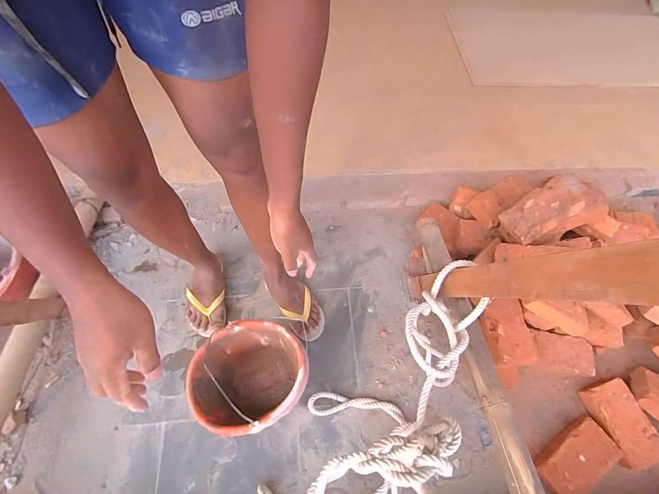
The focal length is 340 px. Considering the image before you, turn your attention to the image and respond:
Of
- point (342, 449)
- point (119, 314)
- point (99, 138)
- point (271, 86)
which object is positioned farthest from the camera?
point (342, 449)

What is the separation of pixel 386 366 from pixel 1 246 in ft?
3.649

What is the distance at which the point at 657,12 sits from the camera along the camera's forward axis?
168.3 centimetres

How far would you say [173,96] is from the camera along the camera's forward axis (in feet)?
1.810

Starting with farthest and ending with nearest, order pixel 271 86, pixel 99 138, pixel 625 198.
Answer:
pixel 625 198, pixel 99 138, pixel 271 86

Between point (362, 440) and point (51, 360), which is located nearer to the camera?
point (362, 440)

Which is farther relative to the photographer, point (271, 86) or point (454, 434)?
point (454, 434)

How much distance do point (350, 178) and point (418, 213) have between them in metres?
0.260

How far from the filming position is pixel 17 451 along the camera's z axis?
2.577 feet

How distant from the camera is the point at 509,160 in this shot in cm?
124.0

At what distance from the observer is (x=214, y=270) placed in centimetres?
95.5

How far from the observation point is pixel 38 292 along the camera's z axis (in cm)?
86.7

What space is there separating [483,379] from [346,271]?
1.657 ft

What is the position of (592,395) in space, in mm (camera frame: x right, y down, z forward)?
(670, 378, 809)

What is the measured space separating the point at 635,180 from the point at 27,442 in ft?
6.492

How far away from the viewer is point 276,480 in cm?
76.4

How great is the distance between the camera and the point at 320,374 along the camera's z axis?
2.907 ft

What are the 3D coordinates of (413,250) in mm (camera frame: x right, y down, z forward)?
(275, 13, 1081)

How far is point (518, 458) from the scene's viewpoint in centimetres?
60.4

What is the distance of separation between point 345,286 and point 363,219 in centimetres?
25.7

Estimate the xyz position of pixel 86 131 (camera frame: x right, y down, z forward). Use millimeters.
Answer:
(-344, -161, 503)

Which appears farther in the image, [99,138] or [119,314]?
[99,138]

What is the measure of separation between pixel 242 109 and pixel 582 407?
1.044 meters
